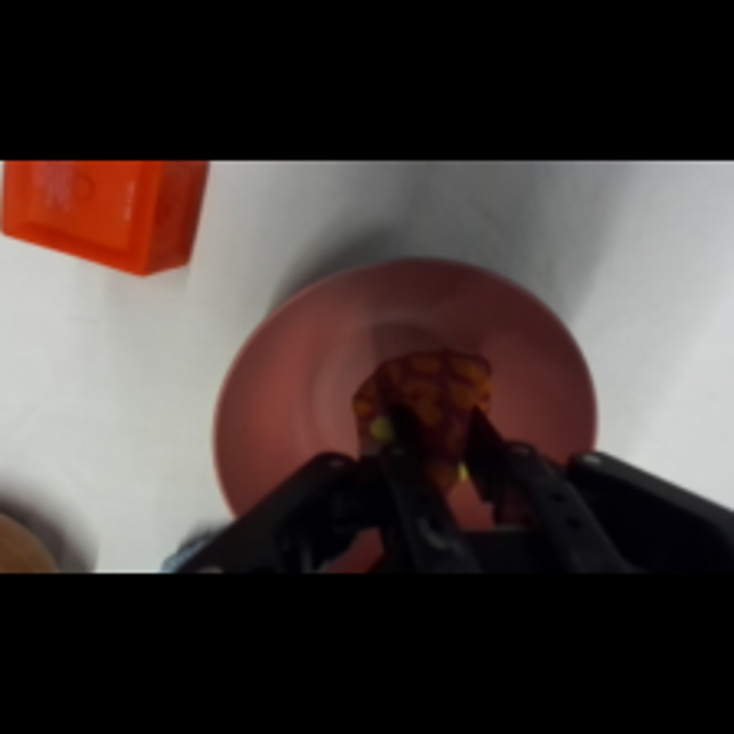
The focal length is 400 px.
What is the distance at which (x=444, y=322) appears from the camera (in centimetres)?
21.2

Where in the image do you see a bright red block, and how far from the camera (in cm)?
(106, 211), 15.5 cm

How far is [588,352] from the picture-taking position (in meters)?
0.235

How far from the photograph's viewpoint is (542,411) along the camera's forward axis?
0.662 feet

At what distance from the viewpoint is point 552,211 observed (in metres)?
0.211

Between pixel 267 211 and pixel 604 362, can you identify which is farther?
pixel 604 362

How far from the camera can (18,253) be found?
0.203 meters

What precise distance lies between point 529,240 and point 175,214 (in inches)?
6.95

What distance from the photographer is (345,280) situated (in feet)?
0.520

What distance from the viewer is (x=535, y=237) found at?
0.703 ft

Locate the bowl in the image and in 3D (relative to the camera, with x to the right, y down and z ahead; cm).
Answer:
[286, 411], at (-4.5, 2.2, 22.0)

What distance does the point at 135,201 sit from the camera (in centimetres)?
15.4

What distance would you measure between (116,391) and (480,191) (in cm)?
23.0

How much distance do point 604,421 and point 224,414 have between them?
0.739 ft

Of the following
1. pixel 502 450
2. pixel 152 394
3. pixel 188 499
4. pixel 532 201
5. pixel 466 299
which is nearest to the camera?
pixel 502 450

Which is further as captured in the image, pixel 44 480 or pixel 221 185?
pixel 44 480

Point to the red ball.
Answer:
(430, 398)

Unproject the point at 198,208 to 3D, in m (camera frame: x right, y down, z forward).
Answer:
(-0.085, -0.082, 0.198)

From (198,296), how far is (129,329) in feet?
0.141

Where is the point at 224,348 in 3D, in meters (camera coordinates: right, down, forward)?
(-0.081, -0.013, 0.224)
